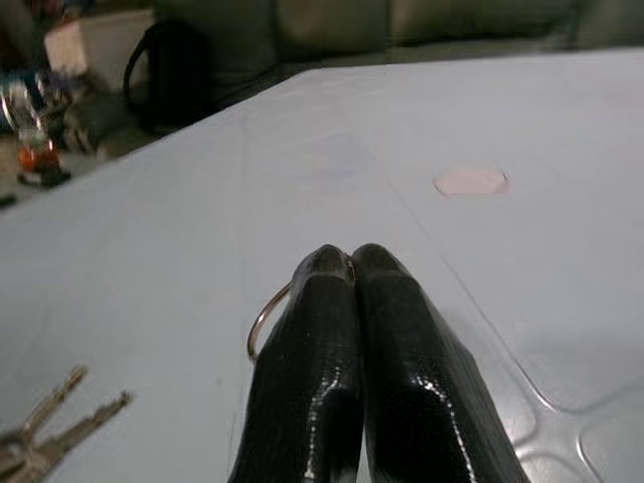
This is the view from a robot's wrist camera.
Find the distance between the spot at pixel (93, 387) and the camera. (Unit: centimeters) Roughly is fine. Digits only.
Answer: 17
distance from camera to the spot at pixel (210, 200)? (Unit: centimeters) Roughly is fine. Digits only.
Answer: 32
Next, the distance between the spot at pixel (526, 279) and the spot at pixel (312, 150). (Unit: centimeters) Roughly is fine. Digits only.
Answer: 24
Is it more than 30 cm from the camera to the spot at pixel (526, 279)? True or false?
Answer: False.
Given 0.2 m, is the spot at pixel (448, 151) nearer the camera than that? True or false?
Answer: False.
